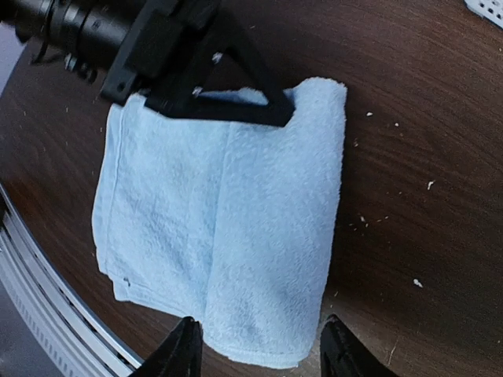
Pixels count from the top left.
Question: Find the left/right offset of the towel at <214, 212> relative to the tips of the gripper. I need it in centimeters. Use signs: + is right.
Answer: -2.9

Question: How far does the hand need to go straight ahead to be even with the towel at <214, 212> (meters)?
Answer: 0.092

